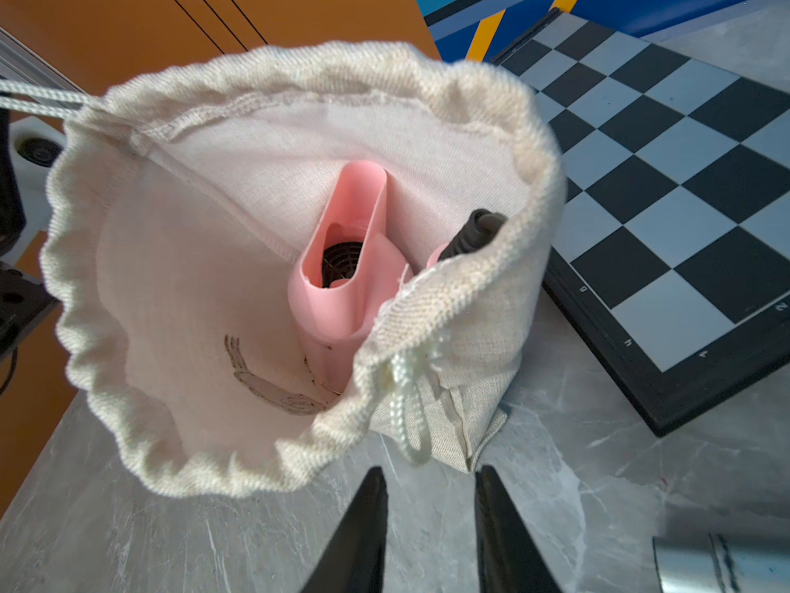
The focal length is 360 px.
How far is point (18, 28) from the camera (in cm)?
51.4
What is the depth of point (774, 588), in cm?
12.6
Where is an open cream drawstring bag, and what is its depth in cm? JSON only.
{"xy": [168, 411], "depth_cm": 10.9}
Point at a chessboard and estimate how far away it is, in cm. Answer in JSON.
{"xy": [731, 192], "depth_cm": 18.4}
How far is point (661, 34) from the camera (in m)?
0.32
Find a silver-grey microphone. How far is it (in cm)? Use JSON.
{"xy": [787, 571], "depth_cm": 12.7}
